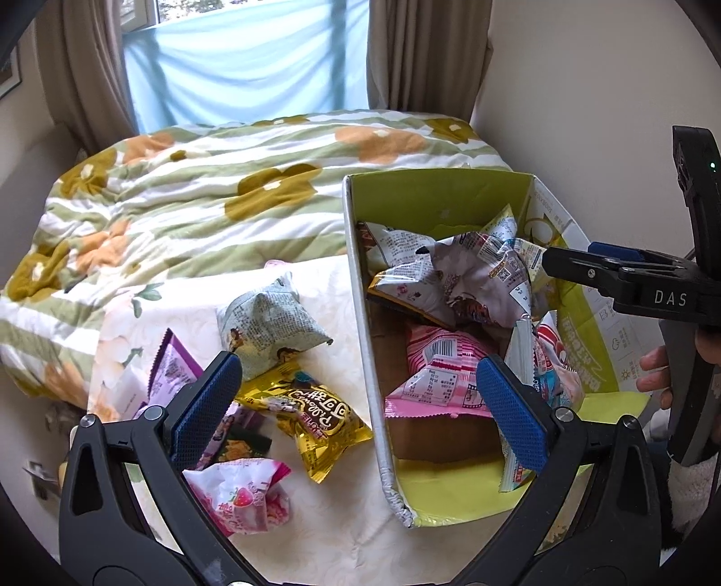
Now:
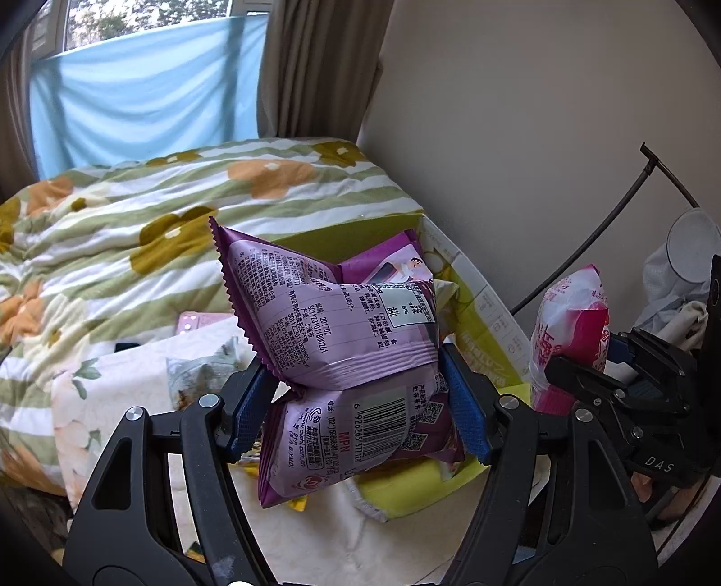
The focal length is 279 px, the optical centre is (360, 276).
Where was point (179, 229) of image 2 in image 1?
[279, 182]
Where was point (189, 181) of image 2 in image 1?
[294, 141]
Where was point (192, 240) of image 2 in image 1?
[291, 194]
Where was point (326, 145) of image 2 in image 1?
[438, 121]
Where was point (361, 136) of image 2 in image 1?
[474, 117]
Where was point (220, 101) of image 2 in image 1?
[328, 71]
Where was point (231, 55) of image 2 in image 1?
[337, 28]
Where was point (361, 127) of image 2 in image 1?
[474, 107]
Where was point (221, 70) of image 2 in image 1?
[328, 41]
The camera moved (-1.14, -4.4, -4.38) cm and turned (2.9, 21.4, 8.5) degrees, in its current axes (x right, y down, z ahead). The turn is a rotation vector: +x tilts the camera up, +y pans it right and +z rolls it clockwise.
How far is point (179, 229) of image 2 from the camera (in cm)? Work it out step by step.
Match in image 1: (279, 182)
Lens distortion: too large to triangulate
Estimated depth ~ 64.3 cm
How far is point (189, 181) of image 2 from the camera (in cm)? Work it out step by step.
Match in image 1: (294, 141)
Lens distortion: too large to triangulate
Estimated depth ~ 75.5 cm
